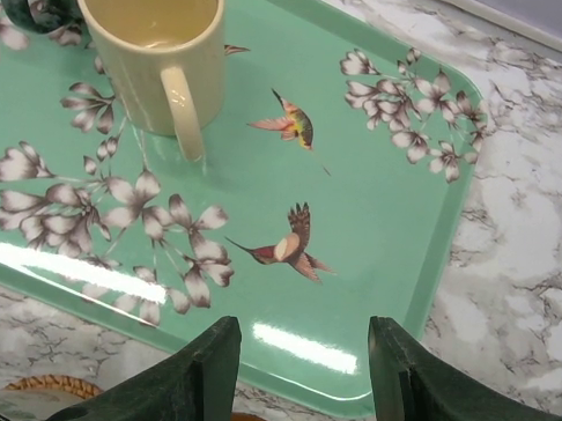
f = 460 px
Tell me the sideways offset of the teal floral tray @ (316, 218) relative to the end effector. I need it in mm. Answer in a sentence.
I'd say 3 mm to the right.
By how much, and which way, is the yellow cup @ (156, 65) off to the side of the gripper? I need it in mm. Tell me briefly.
About 87 mm to the left, I think.
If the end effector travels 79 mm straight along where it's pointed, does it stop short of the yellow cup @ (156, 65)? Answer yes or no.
yes
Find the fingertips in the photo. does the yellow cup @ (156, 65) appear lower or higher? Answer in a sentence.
The yellow cup @ (156, 65) is higher in the photo.
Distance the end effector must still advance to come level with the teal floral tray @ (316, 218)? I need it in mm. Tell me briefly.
174 mm ahead.
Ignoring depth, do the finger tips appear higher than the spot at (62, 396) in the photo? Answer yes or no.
Yes.
